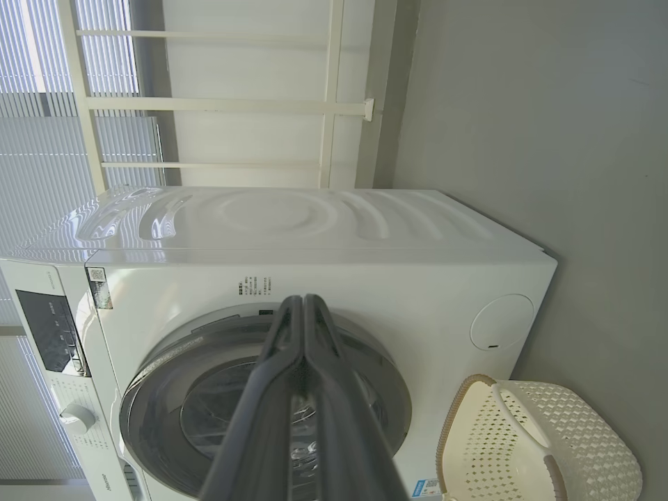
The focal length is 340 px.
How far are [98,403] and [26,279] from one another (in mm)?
209

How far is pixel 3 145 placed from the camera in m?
1.023

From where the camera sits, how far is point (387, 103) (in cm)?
106.0

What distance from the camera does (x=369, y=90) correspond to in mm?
1139

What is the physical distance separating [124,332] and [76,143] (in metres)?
1.026

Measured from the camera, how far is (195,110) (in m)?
1.060

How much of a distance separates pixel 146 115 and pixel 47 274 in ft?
2.821

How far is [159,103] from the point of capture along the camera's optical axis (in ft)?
3.277

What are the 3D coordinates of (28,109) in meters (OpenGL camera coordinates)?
(-1.014, 0.473, -0.995)

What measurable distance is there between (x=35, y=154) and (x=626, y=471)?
1613 mm

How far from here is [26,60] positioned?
37.10 inches

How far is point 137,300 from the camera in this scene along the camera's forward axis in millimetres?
392

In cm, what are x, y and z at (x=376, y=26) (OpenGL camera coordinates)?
(13.5, 70.7, -108.4)

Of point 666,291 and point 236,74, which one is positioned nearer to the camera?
point 666,291

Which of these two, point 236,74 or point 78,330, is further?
point 236,74

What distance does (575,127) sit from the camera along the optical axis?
476 mm

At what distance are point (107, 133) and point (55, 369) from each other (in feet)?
2.920

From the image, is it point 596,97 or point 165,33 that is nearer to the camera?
point 596,97

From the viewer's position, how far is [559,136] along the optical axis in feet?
1.648

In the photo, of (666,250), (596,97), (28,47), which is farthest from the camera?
(28,47)

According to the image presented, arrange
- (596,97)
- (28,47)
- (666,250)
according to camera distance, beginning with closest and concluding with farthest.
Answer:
(666,250) < (596,97) < (28,47)

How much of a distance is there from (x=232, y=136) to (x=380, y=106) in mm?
495

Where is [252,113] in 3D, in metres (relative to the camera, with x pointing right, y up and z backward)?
(-0.269, 0.457, -1.108)
